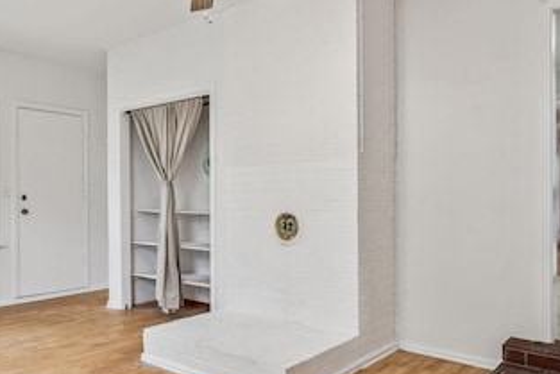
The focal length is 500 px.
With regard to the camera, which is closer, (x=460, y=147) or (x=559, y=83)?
(x=460, y=147)

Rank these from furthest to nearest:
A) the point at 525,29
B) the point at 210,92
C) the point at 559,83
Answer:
the point at 559,83
the point at 210,92
the point at 525,29

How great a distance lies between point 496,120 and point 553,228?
0.75 meters

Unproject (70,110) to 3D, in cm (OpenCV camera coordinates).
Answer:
(-238, -87, 539)

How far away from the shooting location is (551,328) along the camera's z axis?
11.0ft

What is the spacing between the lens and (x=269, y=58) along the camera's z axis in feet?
12.6

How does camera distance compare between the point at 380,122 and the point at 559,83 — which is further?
the point at 559,83

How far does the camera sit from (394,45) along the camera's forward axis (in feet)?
12.9

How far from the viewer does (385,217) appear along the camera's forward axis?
12.4ft

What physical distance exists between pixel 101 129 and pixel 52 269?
1731 millimetres

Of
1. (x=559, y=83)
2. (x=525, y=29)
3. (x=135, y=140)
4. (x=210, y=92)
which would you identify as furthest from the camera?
(x=559, y=83)

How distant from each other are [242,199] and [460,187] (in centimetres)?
154

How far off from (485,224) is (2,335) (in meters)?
3.70

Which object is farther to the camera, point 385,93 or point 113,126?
point 113,126

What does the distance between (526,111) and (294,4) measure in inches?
66.2

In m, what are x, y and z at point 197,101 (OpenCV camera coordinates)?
(-0.78, -0.79, 4.58)

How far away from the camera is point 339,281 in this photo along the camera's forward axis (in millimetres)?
3496

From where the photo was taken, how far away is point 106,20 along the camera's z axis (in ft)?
13.5

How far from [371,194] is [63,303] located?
3.37 metres

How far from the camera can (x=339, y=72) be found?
139 inches

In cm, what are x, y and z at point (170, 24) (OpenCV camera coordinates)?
(-98, -142, 433)

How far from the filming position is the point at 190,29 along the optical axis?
14.3 ft

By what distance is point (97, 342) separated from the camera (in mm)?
3652
